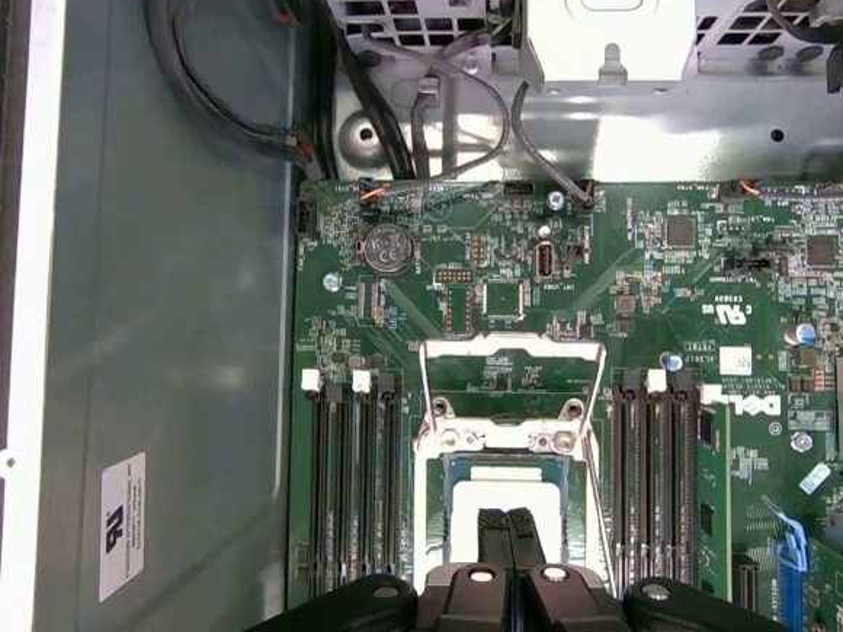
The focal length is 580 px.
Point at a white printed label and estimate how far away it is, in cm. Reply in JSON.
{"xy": [124, 480], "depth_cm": 13.6}
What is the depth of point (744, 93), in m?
0.255
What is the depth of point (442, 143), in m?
0.263
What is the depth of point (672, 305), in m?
0.239
